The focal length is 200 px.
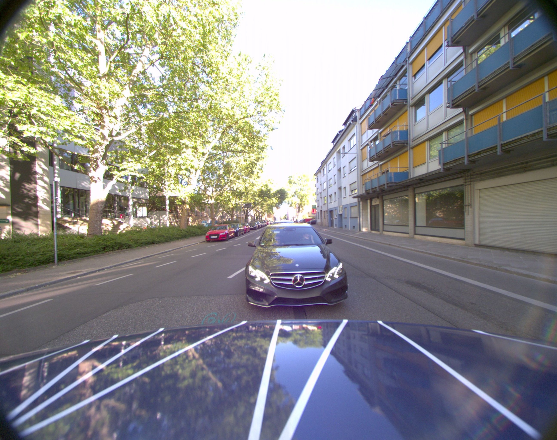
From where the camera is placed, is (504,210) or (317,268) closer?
(317,268)

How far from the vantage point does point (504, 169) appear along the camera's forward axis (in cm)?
766

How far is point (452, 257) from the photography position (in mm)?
7710

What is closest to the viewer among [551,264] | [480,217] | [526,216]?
[551,264]

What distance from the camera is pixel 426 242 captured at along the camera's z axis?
11.8 m

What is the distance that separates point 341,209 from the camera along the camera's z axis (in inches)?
1141

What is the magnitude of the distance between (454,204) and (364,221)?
7.38 metres

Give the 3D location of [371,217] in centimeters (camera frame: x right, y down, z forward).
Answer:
(889, -44, 1903)

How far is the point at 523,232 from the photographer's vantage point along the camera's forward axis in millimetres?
7140

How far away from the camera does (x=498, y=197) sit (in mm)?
7884

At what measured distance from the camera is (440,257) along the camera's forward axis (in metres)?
7.93

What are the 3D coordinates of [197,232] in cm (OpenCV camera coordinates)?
(-847, 109, 2011)

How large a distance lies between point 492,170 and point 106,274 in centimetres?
1564

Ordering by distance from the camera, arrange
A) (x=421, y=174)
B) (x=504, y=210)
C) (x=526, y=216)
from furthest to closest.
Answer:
(x=421, y=174)
(x=504, y=210)
(x=526, y=216)

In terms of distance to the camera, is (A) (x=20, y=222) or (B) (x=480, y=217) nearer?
(B) (x=480, y=217)

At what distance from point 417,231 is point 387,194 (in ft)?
14.4

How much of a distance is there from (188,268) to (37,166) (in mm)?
15655

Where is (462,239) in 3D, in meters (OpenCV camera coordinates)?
(8.90, 0.86, 9.50)

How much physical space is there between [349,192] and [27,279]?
25.7 meters

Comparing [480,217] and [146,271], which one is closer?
[146,271]

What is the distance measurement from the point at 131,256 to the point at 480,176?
1695 cm

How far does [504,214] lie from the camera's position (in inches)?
303

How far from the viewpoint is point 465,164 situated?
7.70 m
